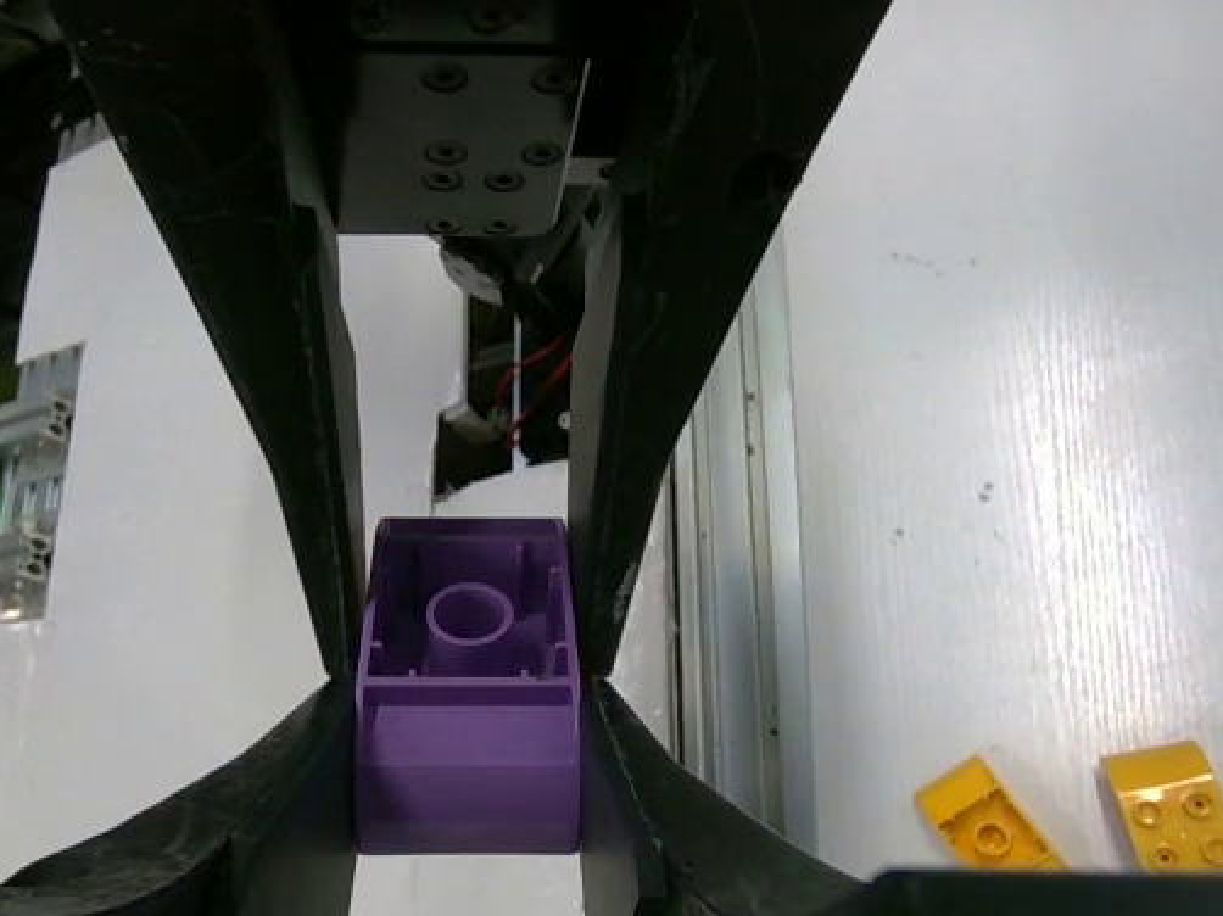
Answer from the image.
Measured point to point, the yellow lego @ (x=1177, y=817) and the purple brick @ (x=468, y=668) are 31.7 cm apart.
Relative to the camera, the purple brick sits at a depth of 14.4 cm.
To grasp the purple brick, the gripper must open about 3.1 cm.
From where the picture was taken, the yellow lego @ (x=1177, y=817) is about 33.5 cm away.
